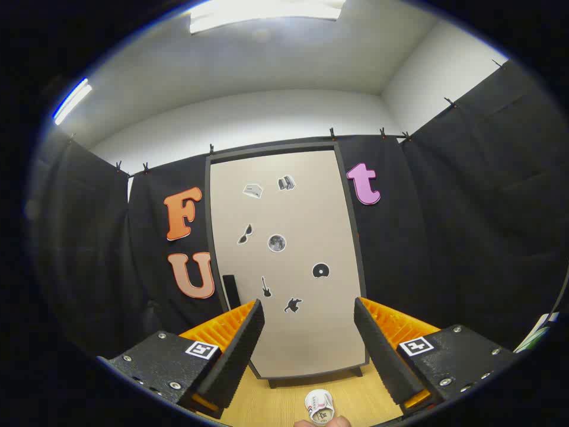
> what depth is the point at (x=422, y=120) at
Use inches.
Somewhere near 40.4 in.
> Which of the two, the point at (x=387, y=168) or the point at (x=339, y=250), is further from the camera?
The point at (x=387, y=168) is the more distant one.
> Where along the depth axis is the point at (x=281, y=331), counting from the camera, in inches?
15.6 in from the camera.
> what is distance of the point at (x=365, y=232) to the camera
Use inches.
Depth: 39.7 in.
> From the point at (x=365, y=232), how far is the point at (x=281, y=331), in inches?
Roughly 31.3 in.
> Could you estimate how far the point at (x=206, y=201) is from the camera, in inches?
18.6 in or so.
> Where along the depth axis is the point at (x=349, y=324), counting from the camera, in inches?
Its depth is about 15.5 in.
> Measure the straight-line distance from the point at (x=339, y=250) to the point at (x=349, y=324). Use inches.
That's roughly 9.0 in.
